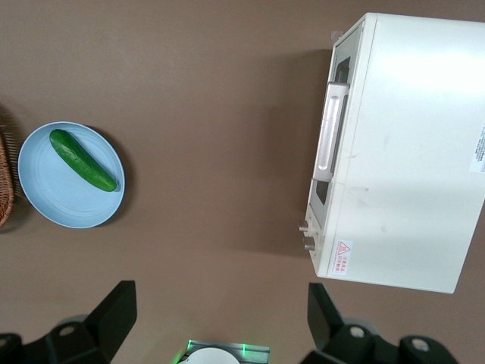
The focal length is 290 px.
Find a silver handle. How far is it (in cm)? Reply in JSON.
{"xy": [337, 90], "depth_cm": 38.1}
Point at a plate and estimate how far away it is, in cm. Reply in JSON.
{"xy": [59, 193], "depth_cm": 62.8}
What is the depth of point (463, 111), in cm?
36.1
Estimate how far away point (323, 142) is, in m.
0.399
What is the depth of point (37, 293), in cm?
70.1
